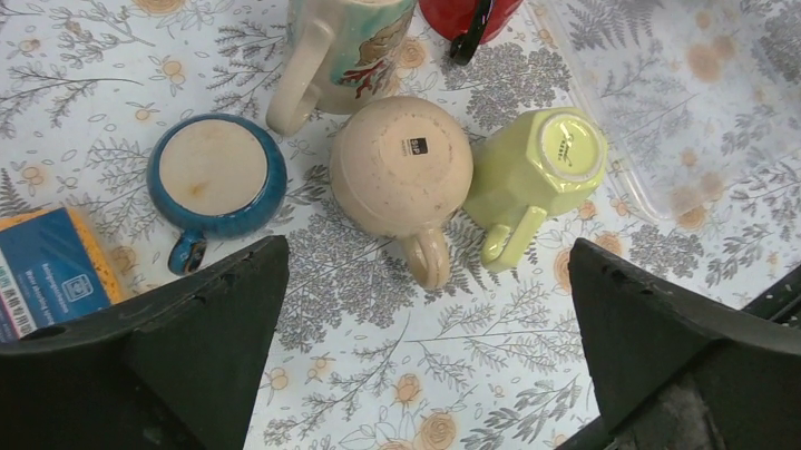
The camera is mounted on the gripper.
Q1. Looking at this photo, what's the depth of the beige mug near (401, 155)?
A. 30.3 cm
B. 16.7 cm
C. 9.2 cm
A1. A. 30.3 cm

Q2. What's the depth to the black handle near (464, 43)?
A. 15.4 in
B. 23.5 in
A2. A. 15.4 in

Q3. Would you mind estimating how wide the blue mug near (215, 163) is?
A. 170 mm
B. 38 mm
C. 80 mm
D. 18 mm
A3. C. 80 mm

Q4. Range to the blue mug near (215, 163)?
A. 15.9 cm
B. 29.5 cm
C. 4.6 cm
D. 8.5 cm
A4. B. 29.5 cm

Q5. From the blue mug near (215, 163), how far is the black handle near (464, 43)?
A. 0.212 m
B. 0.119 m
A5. A. 0.212 m

